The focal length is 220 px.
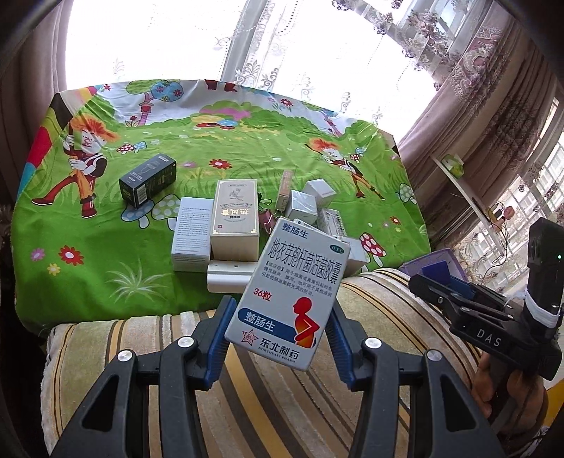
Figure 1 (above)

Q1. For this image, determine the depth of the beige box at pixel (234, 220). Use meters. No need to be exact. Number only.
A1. 0.23

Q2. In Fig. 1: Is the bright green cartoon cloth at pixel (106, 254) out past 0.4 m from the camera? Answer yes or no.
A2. No.

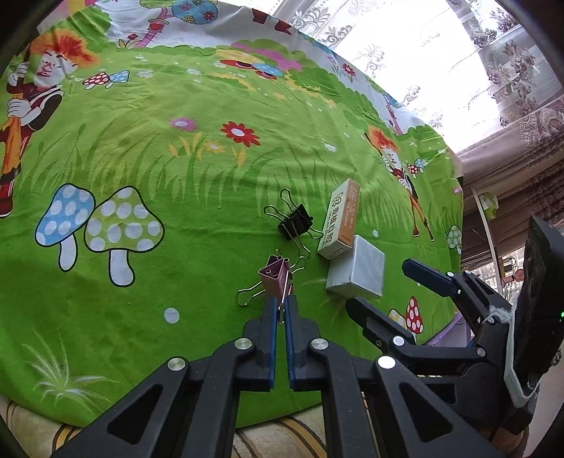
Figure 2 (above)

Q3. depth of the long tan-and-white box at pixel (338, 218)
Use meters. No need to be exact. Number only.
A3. 0.18

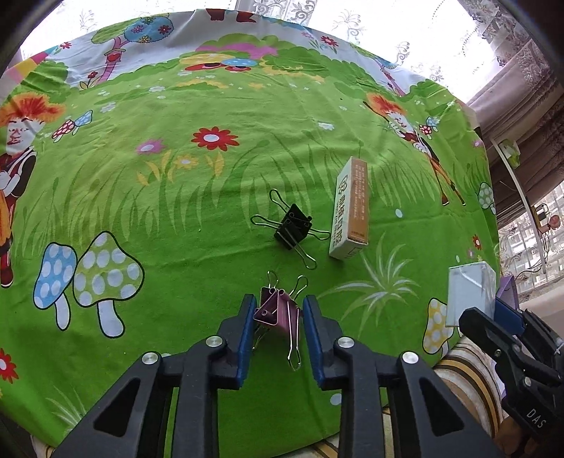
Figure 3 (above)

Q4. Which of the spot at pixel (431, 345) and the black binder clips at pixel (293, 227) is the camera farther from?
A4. spot at pixel (431, 345)

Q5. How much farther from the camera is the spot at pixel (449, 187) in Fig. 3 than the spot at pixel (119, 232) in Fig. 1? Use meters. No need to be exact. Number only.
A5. 0.05

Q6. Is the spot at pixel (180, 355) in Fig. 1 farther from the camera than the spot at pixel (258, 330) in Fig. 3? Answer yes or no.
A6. No.

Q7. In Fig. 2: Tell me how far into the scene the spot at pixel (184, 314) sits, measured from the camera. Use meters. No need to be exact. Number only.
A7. 0.12

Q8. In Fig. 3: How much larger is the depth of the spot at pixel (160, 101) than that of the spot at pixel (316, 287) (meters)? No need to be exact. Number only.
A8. 0.03

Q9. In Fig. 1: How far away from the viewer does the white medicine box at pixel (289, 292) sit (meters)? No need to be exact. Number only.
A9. 0.10

